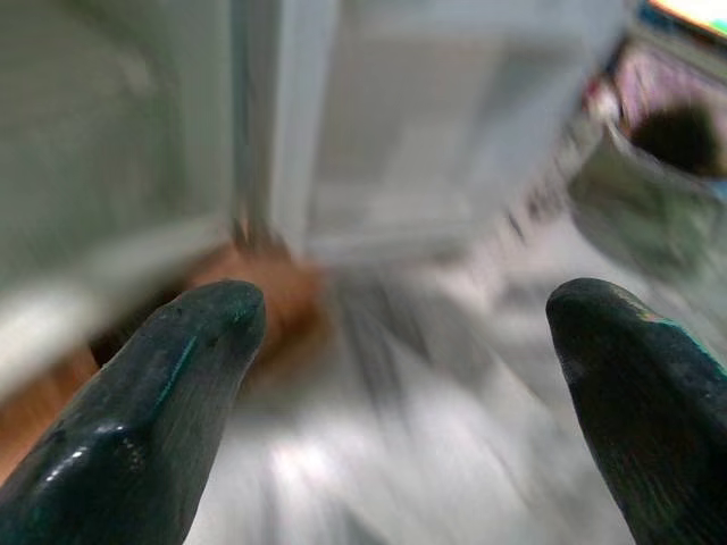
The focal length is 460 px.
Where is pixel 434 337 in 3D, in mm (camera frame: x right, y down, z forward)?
(144, 144, 946)

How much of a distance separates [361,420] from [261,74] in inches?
23.14

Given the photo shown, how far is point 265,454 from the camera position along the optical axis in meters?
0.753

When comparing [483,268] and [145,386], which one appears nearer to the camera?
[145,386]

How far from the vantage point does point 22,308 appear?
544 millimetres

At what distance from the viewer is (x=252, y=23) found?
0.449 m

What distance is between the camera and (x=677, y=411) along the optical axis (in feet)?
0.209

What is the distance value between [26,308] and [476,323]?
78.6 cm

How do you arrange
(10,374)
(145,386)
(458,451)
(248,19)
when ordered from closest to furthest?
1. (145,386)
2. (248,19)
3. (10,374)
4. (458,451)

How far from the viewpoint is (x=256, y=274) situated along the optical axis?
72.0cm

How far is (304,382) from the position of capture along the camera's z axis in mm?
840

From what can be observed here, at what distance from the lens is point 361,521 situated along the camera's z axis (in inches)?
28.37

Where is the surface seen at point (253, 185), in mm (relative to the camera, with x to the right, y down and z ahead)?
(-149, -111, 623)

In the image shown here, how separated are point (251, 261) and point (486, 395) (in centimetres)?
51.6

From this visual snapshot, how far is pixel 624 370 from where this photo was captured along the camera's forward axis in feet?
0.246

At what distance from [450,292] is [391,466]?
40.3 cm

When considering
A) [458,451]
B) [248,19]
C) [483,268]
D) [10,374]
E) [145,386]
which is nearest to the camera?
[145,386]

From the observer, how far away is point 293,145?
0.587 m

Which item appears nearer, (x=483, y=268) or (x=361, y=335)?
(x=361, y=335)

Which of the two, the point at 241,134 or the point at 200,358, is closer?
the point at 200,358

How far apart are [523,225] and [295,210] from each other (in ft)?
2.480

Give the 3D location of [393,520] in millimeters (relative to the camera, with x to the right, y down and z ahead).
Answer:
(47, 403, 731)

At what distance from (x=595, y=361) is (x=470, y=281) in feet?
3.283
